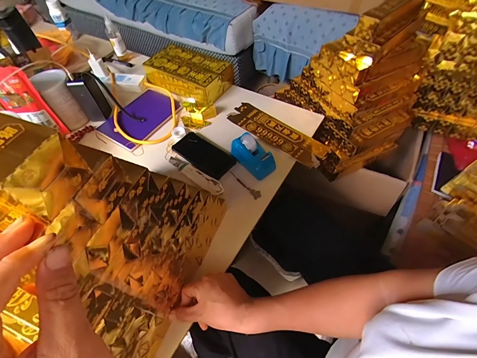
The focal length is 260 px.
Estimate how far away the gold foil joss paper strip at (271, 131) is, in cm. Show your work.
Edge pixels: (234, 109), (324, 158)
Physical size ≈ 27.2 cm
Apparent size = √((324 − 234)² + (158 − 109)²) = 102 px
Distance = focal length × physical size / apparent size = 260 × 27.2 / 102 = 69.3 cm
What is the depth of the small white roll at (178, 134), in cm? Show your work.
Edge pixels: (172, 137), (184, 127)
Physical size ≈ 4.3 cm
Apparent size = √((184 − 172)² + (137 − 127)²) = 16 px
Distance = focal length × physical size / apparent size = 260 × 4.3 / 16 = 69.9 cm
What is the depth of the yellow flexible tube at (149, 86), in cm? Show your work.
Edge pixels: (144, 76), (144, 144)
Physical size ≈ 20.0 cm
Apparent size = 144 − 76 = 68 px
Distance = focal length × physical size / apparent size = 260 × 20.0 / 68 = 76.5 cm
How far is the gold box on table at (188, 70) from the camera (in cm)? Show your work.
Edge pixels: (144, 62), (229, 88)
Physical size ≈ 27.6 cm
Apparent size = √((229 − 144)² + (88 − 62)²) = 89 px
Distance = focal length × physical size / apparent size = 260 × 27.6 / 89 = 80.6 cm
